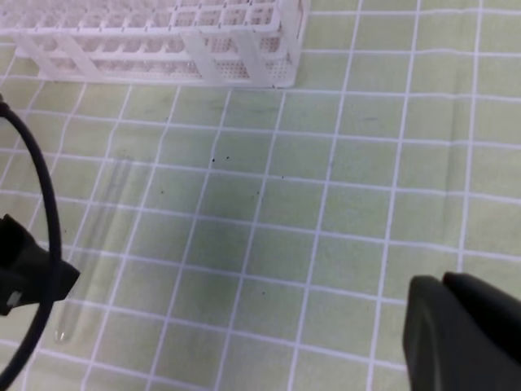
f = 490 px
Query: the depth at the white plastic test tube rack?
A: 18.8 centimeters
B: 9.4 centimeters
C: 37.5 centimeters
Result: C
